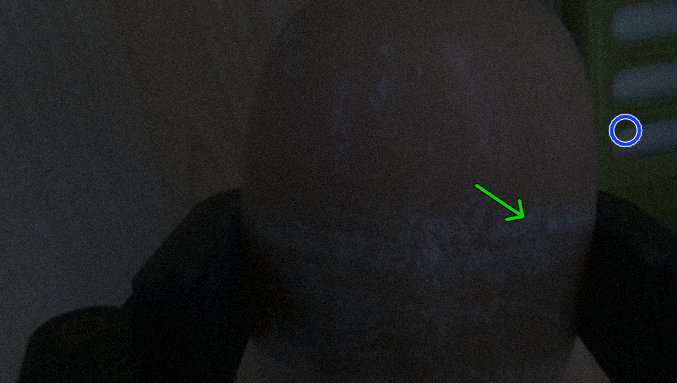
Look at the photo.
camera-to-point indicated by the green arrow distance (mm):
62
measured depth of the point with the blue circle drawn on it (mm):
147
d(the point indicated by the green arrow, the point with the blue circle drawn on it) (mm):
107
